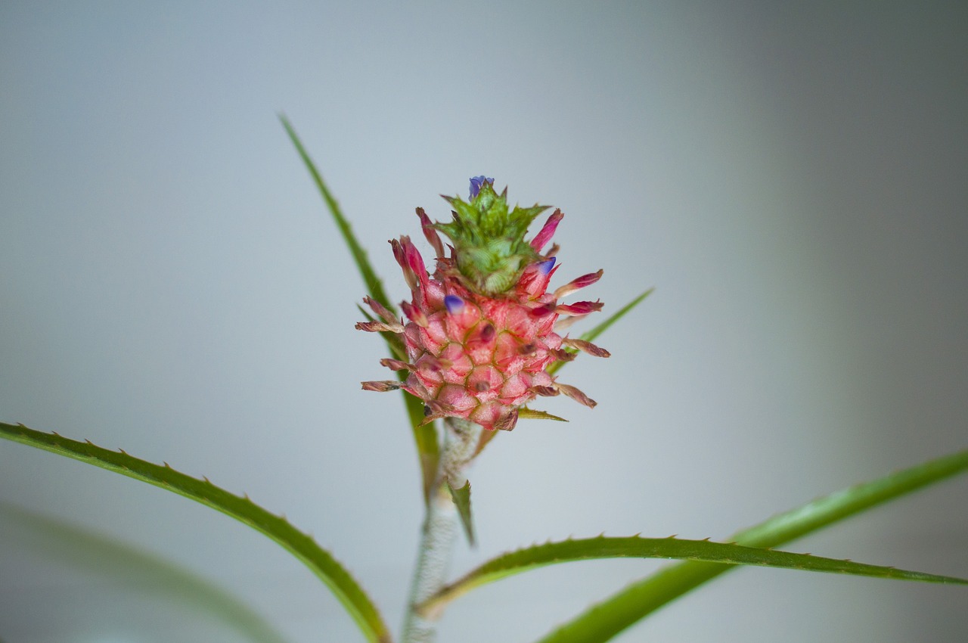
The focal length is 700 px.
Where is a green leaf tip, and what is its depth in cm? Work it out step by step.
Location: (380, 296)
Edge pixels: (284, 116), (429, 494)
Size in pixels = sqrt((429 - 284)**2 + (494 - 116)**2) = 405 px
Real size ~ 9.0 cm
Distance = focal length * real size / size in pixels = 700 * 9.0 / 405 = 15.6 cm
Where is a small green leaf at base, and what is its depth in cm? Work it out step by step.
Location: (463, 508)
Edge pixels: (448, 480), (473, 546)
Size in pixels = sqrt((473 - 448)**2 + (546 - 480)**2) = 71 px
Real size ~ 1.3 cm
Distance = focal length * real size / size in pixels = 700 * 1.3 / 71 = 12.8 cm
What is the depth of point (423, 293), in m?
0.130
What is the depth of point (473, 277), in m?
0.126
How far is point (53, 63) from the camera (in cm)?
21.4
